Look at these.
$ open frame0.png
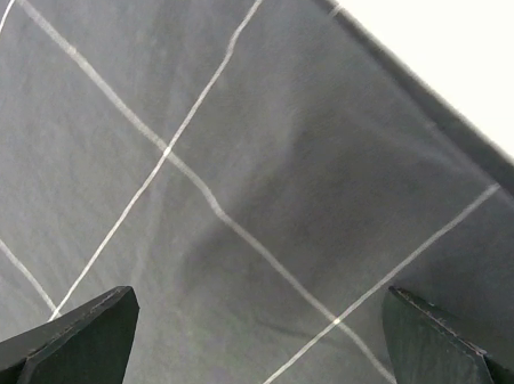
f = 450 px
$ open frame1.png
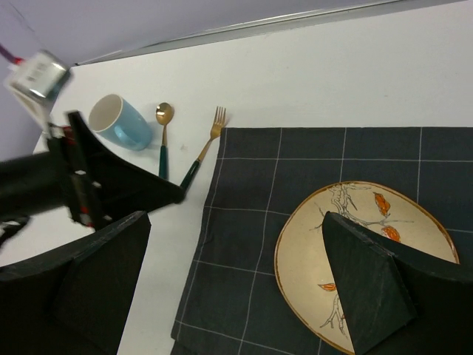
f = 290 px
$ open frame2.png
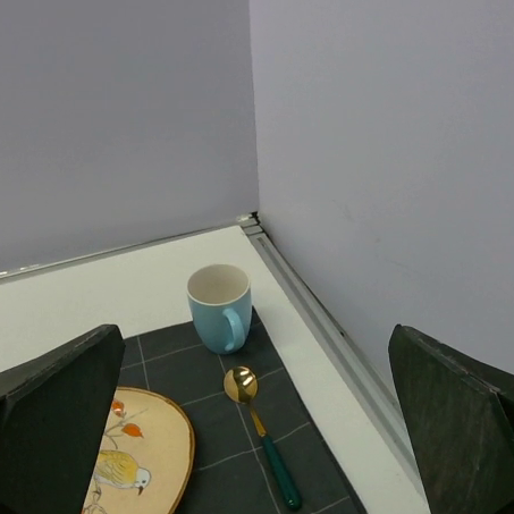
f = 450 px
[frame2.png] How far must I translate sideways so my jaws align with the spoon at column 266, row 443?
The left-right offset of the spoon at column 266, row 443 with respect to the end effector is 14 millimetres right.

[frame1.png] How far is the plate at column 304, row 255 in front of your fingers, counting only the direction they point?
In the gripper's forward direction, the gap from the tips to the plate at column 304, row 255 measures 91 millimetres.

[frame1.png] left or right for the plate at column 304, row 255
For alignment with the plate at column 304, row 255, the direction of travel is right.

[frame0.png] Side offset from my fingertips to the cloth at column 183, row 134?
Laterally, the cloth at column 183, row 134 lies away from the gripper tips by 27 millimetres left.

